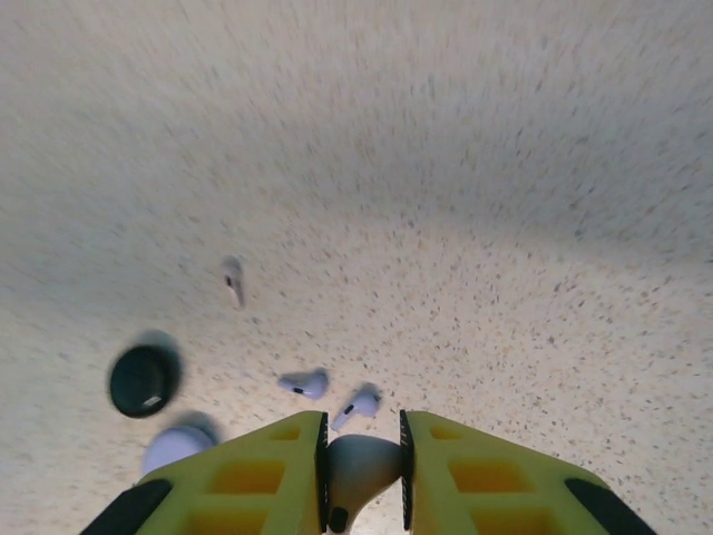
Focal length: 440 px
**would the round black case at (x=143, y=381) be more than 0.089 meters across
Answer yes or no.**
no

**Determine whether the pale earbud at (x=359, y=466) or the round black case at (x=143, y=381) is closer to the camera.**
pale earbud

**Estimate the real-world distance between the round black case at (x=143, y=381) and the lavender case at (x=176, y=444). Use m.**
0.047

